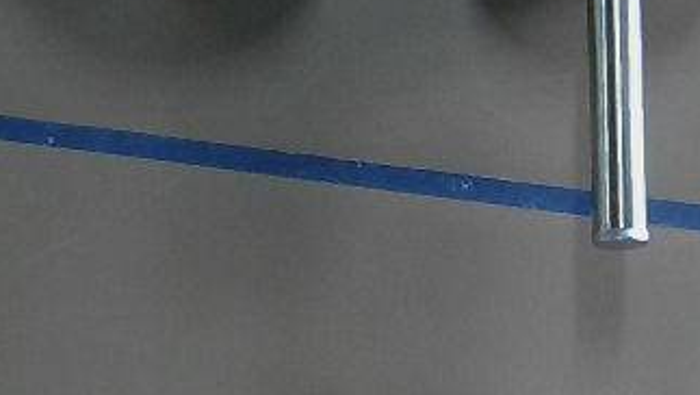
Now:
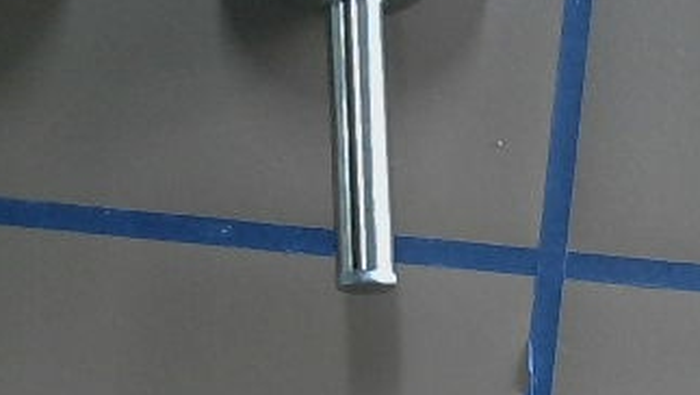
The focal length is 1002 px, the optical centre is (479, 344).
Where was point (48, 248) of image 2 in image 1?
[305, 197]
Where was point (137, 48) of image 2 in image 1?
[391, 13]
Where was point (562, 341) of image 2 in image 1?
out of view
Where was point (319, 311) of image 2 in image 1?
[551, 263]
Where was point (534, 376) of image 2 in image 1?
out of view
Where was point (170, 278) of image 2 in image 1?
[414, 228]
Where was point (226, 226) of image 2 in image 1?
[468, 182]
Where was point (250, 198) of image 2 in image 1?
[491, 156]
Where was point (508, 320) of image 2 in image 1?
out of view
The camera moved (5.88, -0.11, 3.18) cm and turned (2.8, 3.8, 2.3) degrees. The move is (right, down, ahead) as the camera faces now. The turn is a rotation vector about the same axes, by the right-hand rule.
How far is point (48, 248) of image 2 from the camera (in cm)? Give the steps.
Same point in image 1: (305, 197)
Lens distortion: small
With the camera's turn undone = (305, 197) rotated by (-2.8, -3.8, -2.3) degrees = (232, 253)
Shift in x = 232 - 48 = 184 px
Pixels from centre = 232 - 479 = -247 px
Depth = (focal length * move right - pixels from centre * move ahead) / shift = (1002 * 5.88 - (-247) * 3.18) / 184 = (5891.76 - (-785.46)) / 184 = 6677.22 / 184 = 36.3 cm
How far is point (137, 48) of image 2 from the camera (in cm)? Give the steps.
Same point in image 1: (391, 13)
Lens distortion: small
With the camera's turn undone = (391, 13) rotated by (-2.8, -3.8, -2.3) degrees = (313, 69)
Shift in x = 313 - 137 = 176 px
Pixels from centre = 313 - 479 = -166 px
Depth = (focal length * move right - pixels from centre * move ahead) / shift = (1002 * 5.88 - (-166) * 3.18) / 176 = (5891.76 - (-527.88)) / 176 = 6419.64 / 176 = 36.5 cm
